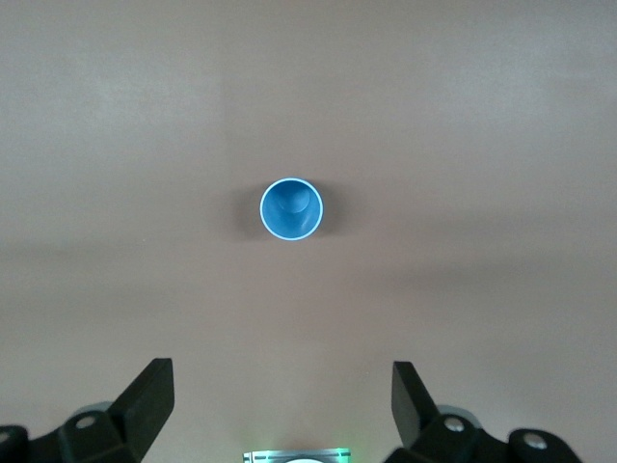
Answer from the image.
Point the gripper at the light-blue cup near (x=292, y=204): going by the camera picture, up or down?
up
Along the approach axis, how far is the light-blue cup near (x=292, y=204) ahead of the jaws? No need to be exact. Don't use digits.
forty-one centimetres
